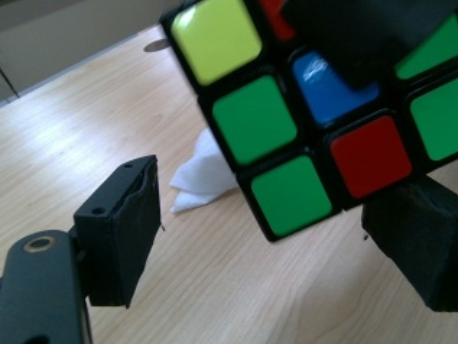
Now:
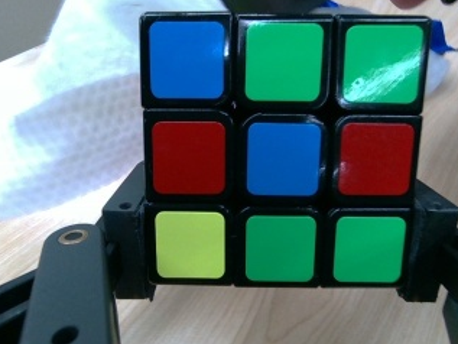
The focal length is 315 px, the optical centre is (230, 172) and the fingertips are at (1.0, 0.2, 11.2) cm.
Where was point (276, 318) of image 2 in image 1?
[305, 326]
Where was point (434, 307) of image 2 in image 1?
out of view
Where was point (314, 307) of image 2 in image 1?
[341, 315]
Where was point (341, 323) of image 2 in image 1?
[368, 331]
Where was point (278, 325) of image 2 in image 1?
[306, 333]
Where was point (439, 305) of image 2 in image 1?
out of view
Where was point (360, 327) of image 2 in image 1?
[387, 336]
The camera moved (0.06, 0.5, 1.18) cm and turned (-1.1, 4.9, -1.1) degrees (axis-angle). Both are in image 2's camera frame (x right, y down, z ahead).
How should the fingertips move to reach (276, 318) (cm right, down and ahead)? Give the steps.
Match in image 1: (305, 326)
Lens distortion: small
With the camera's turn undone = (305, 326) rotated by (1.1, -4.9, 1.1) degrees = (274, 317)
Parallax in x = 274 - 276 = -2 px, too small to triangulate
Estimated depth ≈ 13.6 cm
Right of the camera = (x - centre x) * depth / focal length = (276 - 230) * 13.6 / 315 = 2.0 cm
Down from the camera = (y - centre y) * depth / focal length = (318 - 172) * 13.6 / 315 = 6.3 cm
From the fingertips = (right, down, depth) - fingertips = (2.0, 6.3, 13.6) - (1.0, 0.2, 11.2) = (1.0, 6.1, 2.4) cm
If I closed now, would that point be between the fingertips? no
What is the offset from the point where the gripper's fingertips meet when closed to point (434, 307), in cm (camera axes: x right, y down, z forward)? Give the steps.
Match in image 1: out of view, so can't triangulate
Estimated depth ≈ 13.1 cm
Right of the camera = (x - centre x) * depth / focal length = (434 - 230) * 13.1 / 315 = 8.5 cm
Down from the camera = (y - centre y) * depth / focal length = (307 - 172) * 13.1 / 315 = 5.6 cm
From the fingertips = (right, down, depth) - fingertips = (8.5, 5.6, 13.1) - (1.0, 0.2, 11.2) = (7.5, 5.4, 1.9) cm
If I closed now, would that point be between the fingertips? no
